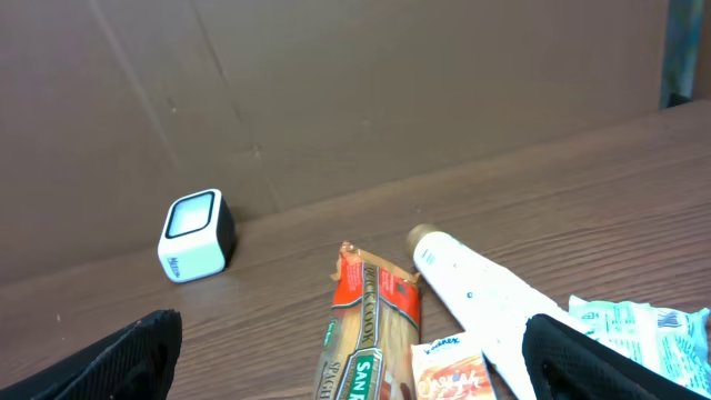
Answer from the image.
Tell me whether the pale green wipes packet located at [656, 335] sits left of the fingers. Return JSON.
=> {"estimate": false}
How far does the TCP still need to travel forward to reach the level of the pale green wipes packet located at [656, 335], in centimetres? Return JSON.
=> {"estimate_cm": 11}
